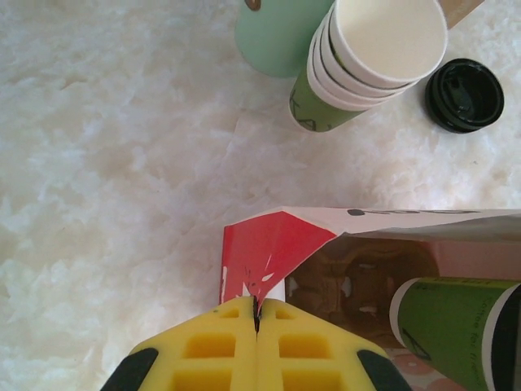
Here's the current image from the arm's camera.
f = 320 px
**For someone facing the lens head-on, which arm, right or left, would have to reach across their body to touch the cup?**
Right.

**Someone facing the camera is told to glance toward the cup. With 12 o'clock straight ahead, should they glance nearer 9 o'clock or 3 o'clock?**
9 o'clock.

**Suppose the lens is sharp at the distance of the black lid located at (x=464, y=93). Is the cup blurry from being behind the focus or in front of the focus?**
In front of the focus.

**Reading the photo right to left like a line of Arabic text, do you come to the black lid after or before the photo's centre?**
Before.

**Sorting items by how far they are from the camera, farthest first, does the cup come after the black lid?**
Yes.

